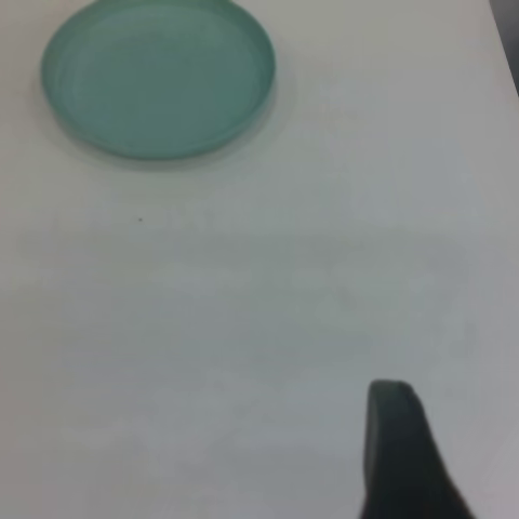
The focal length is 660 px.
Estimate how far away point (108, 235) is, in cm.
50.9
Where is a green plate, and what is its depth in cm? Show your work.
Pixel: (149, 78)
Edges: (42, 79), (273, 79)
Apparent size = 273 - 42 = 231 px
Real size ~ 19.9 cm
Depth = focal length * real size / apparent size = 660 * 19.9 / 231 = 56.9 cm
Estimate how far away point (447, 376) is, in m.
0.455
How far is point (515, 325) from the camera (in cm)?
47.5
